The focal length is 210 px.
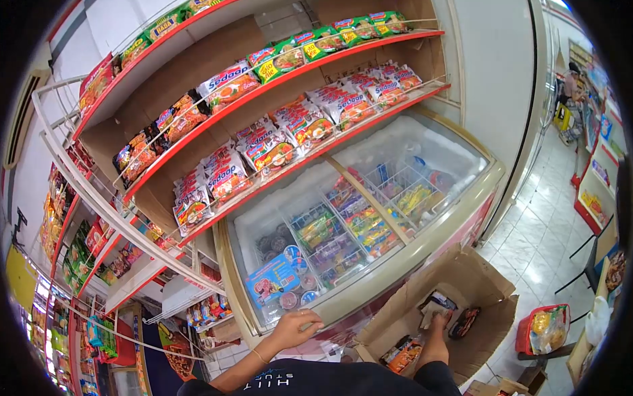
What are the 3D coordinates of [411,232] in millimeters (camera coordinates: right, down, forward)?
(296, 107, 591)

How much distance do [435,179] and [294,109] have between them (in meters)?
0.65

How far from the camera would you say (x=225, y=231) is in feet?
2.58

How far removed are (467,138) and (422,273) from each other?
0.62 m

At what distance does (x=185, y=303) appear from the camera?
2.724 ft

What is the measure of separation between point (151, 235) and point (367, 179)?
113.0 cm

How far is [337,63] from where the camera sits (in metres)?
0.72

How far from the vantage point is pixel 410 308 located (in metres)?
0.70

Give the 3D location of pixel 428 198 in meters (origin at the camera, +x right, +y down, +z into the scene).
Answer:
(0.485, -0.002, 0.807)

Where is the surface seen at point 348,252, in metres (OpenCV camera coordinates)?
(0.127, 0.217, 0.797)

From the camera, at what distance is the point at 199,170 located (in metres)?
0.69

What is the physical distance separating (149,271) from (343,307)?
0.83 metres

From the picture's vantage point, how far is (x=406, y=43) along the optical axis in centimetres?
64.7

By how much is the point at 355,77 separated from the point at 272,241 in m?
0.84

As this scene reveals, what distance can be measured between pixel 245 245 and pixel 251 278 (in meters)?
0.24

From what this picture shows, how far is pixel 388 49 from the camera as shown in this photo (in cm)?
73.5

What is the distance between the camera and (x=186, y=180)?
2.230 ft

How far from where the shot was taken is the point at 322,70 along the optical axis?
71.9cm
